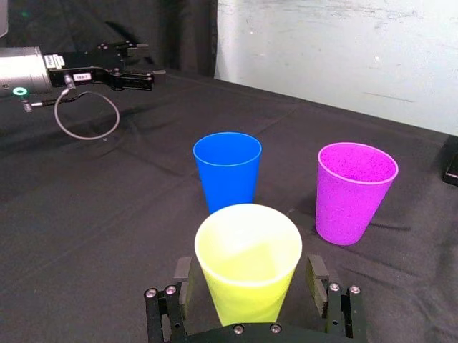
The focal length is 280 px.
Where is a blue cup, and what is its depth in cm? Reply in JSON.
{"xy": [227, 172], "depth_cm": 24.0}
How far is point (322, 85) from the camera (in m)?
0.822
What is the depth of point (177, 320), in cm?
13.7
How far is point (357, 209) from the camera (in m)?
0.230
